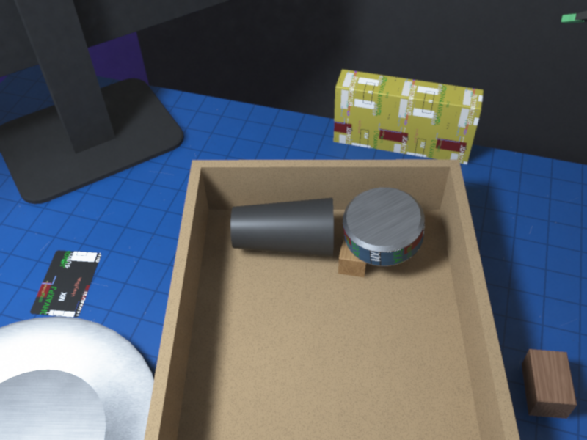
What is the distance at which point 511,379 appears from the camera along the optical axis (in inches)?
24.35

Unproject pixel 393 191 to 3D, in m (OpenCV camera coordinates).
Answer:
(0.107, -0.030, 0.682)

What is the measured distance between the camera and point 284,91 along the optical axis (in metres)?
1.319

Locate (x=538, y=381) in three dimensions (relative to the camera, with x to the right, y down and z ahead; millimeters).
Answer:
(225, 148, 583)

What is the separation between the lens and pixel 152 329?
2.175 feet

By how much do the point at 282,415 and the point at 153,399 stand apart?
0.421ft

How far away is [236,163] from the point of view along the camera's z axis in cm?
71.5

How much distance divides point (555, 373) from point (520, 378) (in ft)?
0.132

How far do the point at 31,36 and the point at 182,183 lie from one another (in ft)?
0.782

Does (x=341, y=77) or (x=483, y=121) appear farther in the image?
(x=483, y=121)

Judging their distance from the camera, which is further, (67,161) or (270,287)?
(67,161)

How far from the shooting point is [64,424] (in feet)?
1.949

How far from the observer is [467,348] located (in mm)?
628

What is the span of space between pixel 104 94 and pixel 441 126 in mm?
471

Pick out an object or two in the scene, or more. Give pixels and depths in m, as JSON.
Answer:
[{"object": "box", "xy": [406, 115], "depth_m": 0.779}, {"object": "cup", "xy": [285, 227], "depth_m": 0.674}]

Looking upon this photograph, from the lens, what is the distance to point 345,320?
66.2 centimetres

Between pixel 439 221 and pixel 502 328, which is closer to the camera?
pixel 502 328

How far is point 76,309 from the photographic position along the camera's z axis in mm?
680
